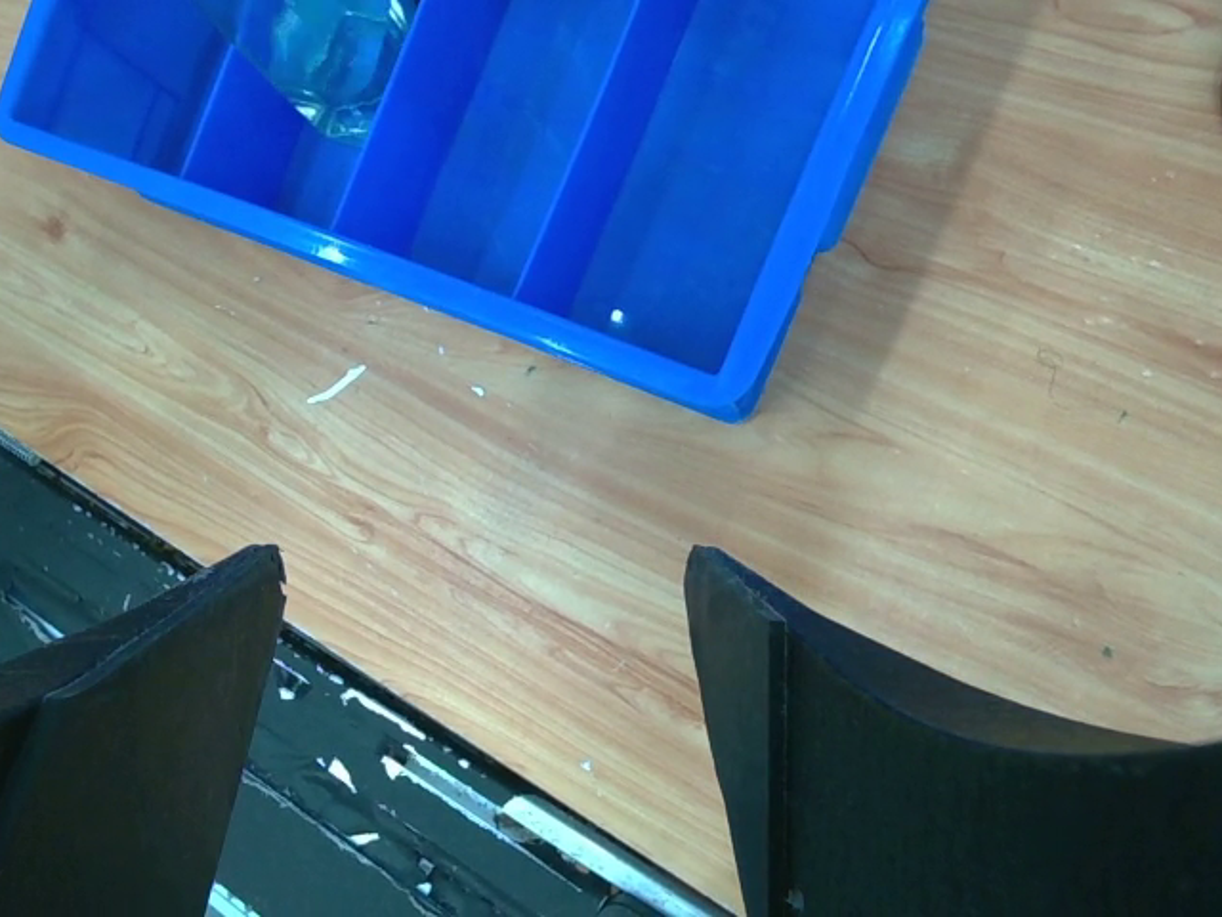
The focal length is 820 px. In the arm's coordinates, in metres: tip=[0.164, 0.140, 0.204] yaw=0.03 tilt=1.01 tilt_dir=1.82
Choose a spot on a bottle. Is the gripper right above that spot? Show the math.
Bottle: pixel (321, 46)
Spot straight below the gripper: (656, 550)
Error right in the picture ~ -0.120 m
Error up in the picture ~ 0.201 m
Picture right, in the arm's axes = (cos(yaw), sin(yaw)) = (cos(0.03), sin(0.03)) = (1.000, 0.030)
Picture up, in the arm's axes = (-sin(yaw), cos(yaw)) = (-0.030, 1.000)
Move = error right * picture right + error up * picture up = -0.120 * (1.000, 0.030) + 0.201 * (-0.030, 1.000) = (-0.126, 0.197) m
Goal = tip + move = (0.164, 0.140) + (-0.126, 0.197) = (0.038, 0.337) m
Distance to move = sqrt((-0.126)**2 + 0.197**2) = 0.234 m
Lined up (within 0.02 m)? 0.234 >= 0.02, so no
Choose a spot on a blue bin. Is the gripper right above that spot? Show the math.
Blue bin: pixel (590, 191)
Spot straight below the gripper: (656, 550)
Error right in the picture ~ -0.017 m
Error up in the picture ~ 0.138 m
Picture right, in the arm's axes = (cos(yaw), sin(yaw)) = (cos(0.03), sin(0.03)) = (1.000, 0.030)
Picture up, in the arm's axes = (-sin(yaw), cos(yaw)) = (-0.030, 1.000)
Move = error right * picture right + error up * picture up = -0.017 * (1.000, 0.030) + 0.138 * (-0.030, 1.000) = (-0.021, 0.137) m
Goal = tip + move = (0.164, 0.140) + (-0.021, 0.137) = (0.143, 0.277) m
Distance to move = sqrt((-0.021)**2 + 0.137**2) = 0.139 m
Lined up (within 0.02 m)? 0.139 >= 0.02, so no
